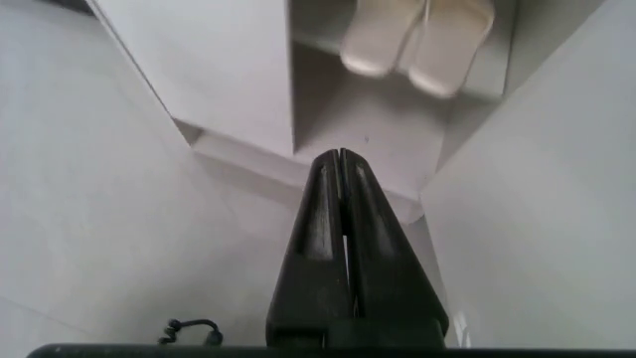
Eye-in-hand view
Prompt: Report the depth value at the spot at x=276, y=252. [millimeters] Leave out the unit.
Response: 658

